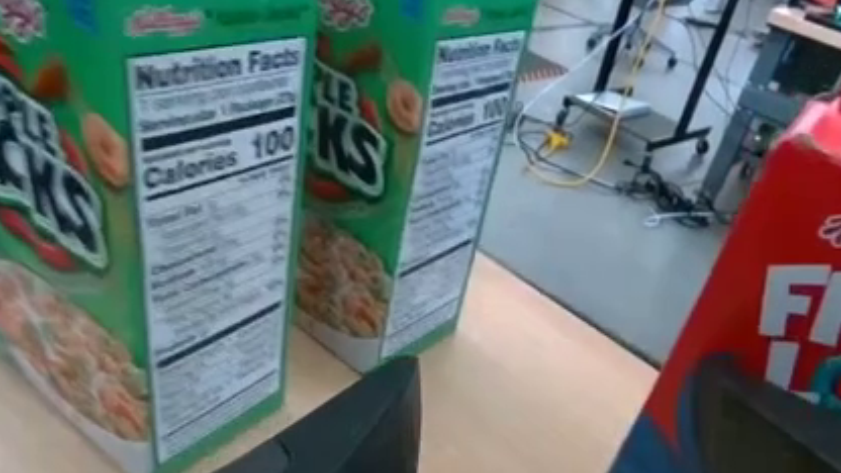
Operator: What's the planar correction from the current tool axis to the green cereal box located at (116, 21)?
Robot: Left 0.068 m, up 0.057 m
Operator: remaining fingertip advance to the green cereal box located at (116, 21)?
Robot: 0.009 m
